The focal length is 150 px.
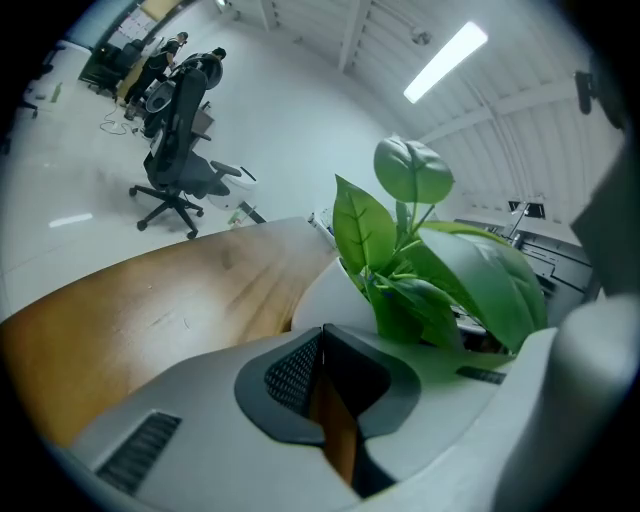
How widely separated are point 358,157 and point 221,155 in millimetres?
1938

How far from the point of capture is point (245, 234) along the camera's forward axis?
0.677 feet

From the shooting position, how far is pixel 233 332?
96mm

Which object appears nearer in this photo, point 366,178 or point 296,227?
point 296,227

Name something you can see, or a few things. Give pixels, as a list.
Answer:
- white flower pot (319, 291)
- counter (151, 301)

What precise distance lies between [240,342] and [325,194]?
6.692ft

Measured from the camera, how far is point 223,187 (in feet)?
3.035

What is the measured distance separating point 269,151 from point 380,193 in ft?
5.338

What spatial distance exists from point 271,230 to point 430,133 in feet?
8.177

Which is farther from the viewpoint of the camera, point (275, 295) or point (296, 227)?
point (296, 227)

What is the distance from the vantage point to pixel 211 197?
1.458 meters

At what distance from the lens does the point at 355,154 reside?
1796mm

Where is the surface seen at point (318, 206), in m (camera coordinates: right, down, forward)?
(-0.033, -0.649, 1.975)

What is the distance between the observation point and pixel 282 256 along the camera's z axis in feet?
0.836

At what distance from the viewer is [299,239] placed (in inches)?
16.41

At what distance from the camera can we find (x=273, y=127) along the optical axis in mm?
1637

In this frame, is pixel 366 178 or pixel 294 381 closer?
pixel 294 381

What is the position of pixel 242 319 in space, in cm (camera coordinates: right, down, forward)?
(-6.5, 5.4, 11.1)
